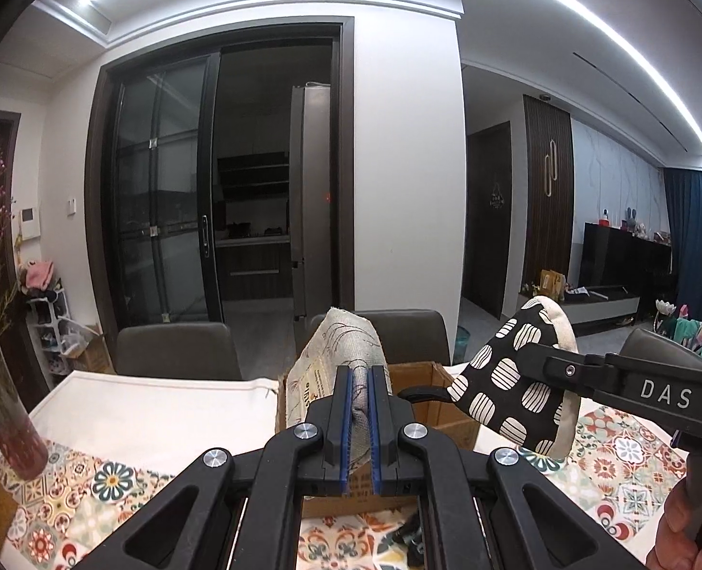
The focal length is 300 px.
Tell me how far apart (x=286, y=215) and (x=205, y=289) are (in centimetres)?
223.6

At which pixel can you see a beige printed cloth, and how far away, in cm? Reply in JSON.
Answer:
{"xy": [344, 352], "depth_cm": 13.8}

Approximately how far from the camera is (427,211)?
1435 millimetres

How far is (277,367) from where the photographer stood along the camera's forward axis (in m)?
2.062

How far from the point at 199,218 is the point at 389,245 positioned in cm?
100.6

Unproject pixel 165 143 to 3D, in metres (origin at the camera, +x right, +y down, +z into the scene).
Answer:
(-1.026, -0.795, 1.257)

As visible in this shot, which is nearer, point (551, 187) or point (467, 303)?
point (551, 187)

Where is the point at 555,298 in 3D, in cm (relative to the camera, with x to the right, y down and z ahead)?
(182.2, 9.6, 217.3)

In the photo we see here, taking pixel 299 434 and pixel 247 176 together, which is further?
pixel 247 176

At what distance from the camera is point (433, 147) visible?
1354 mm

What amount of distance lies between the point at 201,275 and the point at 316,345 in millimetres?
1552

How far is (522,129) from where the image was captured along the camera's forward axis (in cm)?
218.2

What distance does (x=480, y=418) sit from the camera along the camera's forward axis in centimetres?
14.6

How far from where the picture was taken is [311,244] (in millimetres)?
1635

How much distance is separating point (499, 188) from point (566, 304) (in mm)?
1408

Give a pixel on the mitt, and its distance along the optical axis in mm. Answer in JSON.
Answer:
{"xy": [516, 386], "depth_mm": 137}

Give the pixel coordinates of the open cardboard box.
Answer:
(440,405)

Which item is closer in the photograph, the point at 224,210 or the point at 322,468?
the point at 322,468

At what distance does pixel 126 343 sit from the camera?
621mm

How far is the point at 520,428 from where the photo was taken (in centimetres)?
12.5

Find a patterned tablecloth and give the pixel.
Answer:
(75,506)
